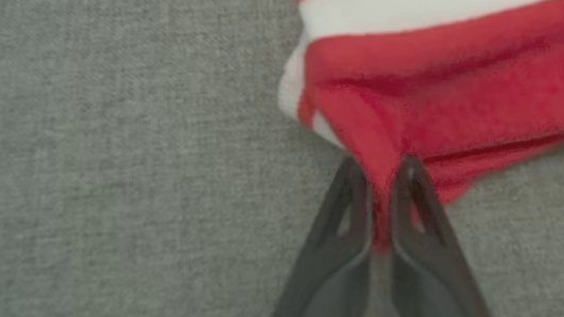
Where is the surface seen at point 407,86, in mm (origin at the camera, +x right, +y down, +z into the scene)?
(25, -15, 100)

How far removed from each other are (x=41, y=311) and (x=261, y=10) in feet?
0.254

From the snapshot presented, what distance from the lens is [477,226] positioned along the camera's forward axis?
0.326 ft

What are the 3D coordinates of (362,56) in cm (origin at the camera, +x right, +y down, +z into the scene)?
(1.5, -1.9, 9.5)

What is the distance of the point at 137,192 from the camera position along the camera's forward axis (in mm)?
111

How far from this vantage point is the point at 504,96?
0.100m

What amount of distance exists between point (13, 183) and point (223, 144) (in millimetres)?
44

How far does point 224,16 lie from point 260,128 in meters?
0.030

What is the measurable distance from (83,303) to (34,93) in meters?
0.048

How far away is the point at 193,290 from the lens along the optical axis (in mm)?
104

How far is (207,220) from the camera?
0.107 m

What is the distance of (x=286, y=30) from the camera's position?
0.119m

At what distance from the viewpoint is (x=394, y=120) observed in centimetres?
10.2

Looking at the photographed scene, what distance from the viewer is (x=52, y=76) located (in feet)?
0.403

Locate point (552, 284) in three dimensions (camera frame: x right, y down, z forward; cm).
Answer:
(5.2, 2.5, 9.4)

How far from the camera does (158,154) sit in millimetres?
113

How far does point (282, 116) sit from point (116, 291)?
4.7cm
